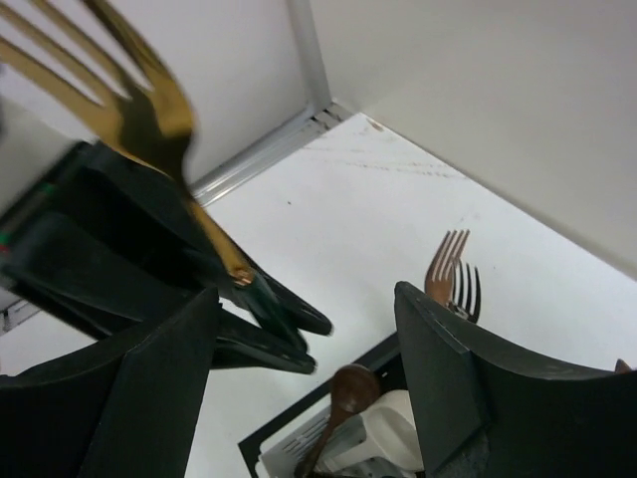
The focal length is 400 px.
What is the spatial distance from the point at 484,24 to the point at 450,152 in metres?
0.194

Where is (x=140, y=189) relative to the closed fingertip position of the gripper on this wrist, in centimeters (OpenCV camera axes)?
(-6.5, -3.9, 0.3)

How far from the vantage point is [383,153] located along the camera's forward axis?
61.8 cm

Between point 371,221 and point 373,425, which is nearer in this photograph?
point 373,425

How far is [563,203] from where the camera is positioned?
44.6cm

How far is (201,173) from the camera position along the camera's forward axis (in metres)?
0.755

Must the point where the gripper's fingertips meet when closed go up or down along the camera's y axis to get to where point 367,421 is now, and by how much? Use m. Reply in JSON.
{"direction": "down", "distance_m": 0.097}

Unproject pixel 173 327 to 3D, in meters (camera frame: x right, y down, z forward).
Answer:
(-0.038, 0.022, 0.102)

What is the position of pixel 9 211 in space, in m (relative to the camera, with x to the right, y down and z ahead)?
(-0.111, -0.011, 0.139)

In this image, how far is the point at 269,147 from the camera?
715 mm

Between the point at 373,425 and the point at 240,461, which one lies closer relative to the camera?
the point at 373,425

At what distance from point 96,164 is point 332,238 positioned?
407 mm

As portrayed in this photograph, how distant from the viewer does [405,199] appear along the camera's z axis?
21.76 inches

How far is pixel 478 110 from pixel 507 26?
4.25 inches

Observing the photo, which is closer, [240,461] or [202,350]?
[202,350]

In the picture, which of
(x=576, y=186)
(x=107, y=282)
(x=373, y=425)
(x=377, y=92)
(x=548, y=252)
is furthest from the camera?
(x=377, y=92)

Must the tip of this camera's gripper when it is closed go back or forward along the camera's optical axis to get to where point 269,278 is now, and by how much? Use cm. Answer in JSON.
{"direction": "forward", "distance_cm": 2.1}

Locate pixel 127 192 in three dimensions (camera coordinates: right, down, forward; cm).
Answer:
(-7.3, -1.9, 14.9)

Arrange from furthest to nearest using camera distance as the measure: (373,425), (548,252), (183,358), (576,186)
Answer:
(548,252) → (576,186) → (373,425) → (183,358)

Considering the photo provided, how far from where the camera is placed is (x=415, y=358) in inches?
4.57

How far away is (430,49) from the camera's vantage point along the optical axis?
0.474 meters

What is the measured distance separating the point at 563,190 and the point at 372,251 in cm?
22.9

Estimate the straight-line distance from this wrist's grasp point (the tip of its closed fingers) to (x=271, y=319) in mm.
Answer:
24

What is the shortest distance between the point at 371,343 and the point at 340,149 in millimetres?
338

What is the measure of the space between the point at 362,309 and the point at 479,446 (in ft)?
1.301

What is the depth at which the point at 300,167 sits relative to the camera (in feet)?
2.102

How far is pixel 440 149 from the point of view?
1.889 feet
